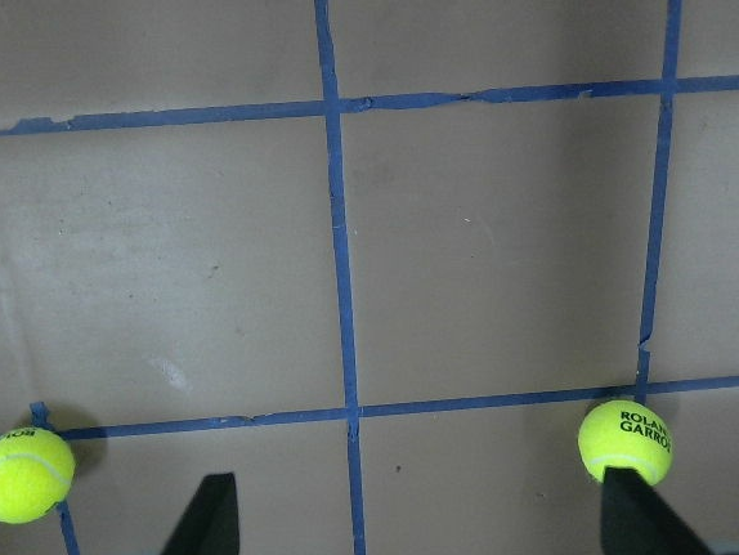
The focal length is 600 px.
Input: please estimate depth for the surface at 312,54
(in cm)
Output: 39.6 cm
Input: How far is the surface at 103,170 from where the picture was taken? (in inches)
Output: 16.3 in
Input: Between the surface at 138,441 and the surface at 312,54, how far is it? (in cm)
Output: 32.7 cm
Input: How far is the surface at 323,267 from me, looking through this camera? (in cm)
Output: 44.3 cm
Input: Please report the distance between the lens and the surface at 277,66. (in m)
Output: 0.397 m
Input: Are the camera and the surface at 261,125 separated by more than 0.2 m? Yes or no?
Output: yes
